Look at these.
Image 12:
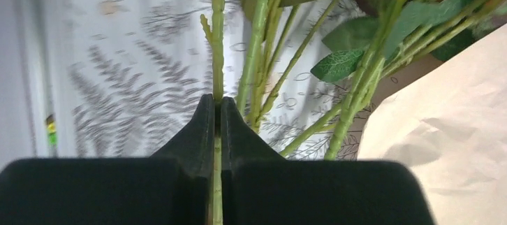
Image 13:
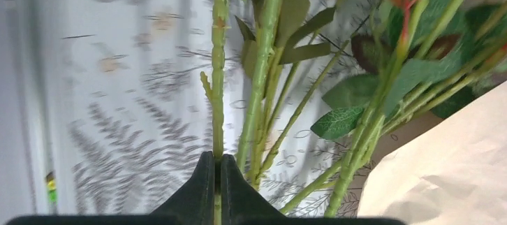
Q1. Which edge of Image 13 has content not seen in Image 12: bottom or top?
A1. Top.

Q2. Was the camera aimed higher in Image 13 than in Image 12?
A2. Yes.

